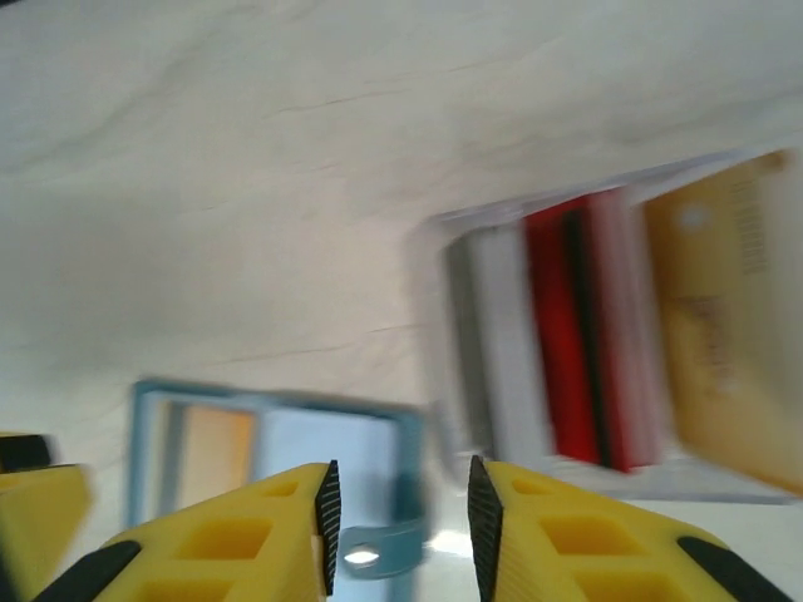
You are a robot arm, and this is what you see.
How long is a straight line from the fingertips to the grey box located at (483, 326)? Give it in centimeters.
From the end effector fingertips to the grey box located at (483, 326) it is 13.6 centimeters.
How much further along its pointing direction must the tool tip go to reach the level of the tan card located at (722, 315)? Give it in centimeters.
Only counting the approach direction, the tan card located at (722, 315) is forward of the fingertip plane by 5.6 centimeters.
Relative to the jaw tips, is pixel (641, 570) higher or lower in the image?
In the image, pixel (641, 570) appears lower than the jaw tips.
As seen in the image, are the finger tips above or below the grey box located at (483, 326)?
In the image, the finger tips are below the grey box located at (483, 326).
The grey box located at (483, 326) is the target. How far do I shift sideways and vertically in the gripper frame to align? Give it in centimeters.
To line the gripper up with the grey box located at (483, 326) in its own frame, it should move 3.7 centimeters to the right and 3.5 centimeters down.
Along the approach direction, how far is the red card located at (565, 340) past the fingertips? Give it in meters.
Counting only the direction the gripper points, the red card located at (565, 340) is ahead of the jaw tips by 0.079 meters.
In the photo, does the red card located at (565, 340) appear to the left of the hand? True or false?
False.
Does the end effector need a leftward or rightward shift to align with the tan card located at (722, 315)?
Relative to the gripper, the tan card located at (722, 315) is on the right.
